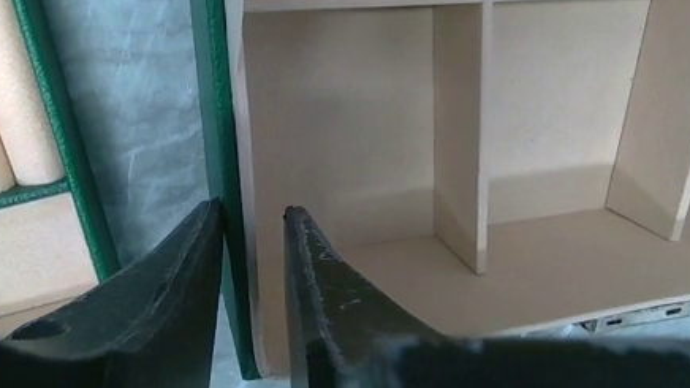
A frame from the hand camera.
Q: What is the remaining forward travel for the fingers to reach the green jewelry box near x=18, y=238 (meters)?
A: About 0.014 meters.
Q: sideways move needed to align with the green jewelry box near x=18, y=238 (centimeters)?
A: Left 7.3 centimeters.
